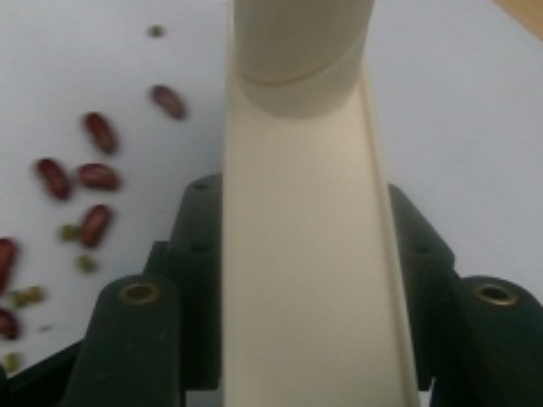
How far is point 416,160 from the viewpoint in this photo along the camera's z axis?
209mm

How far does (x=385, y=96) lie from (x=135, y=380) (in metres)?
0.191

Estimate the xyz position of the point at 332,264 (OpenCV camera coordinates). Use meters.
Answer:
(0.010, 0.010, 0.079)

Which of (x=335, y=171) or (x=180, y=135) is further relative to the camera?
(x=180, y=135)

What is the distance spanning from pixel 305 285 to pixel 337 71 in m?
0.041

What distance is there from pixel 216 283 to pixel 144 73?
12.7cm

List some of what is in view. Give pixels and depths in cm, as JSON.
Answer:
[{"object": "brush", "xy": [310, 246], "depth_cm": 8.1}]

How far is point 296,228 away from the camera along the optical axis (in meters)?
0.083

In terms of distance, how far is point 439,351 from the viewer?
0.076 meters

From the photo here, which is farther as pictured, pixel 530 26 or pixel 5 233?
pixel 530 26

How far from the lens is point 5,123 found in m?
0.157

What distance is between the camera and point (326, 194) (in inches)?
3.39

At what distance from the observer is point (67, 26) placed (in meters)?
0.184

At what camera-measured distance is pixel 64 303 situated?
0.136m

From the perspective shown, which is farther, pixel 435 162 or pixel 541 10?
pixel 541 10

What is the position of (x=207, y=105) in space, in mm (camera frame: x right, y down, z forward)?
(-24, -37, 187)

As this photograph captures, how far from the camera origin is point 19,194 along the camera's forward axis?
147 mm
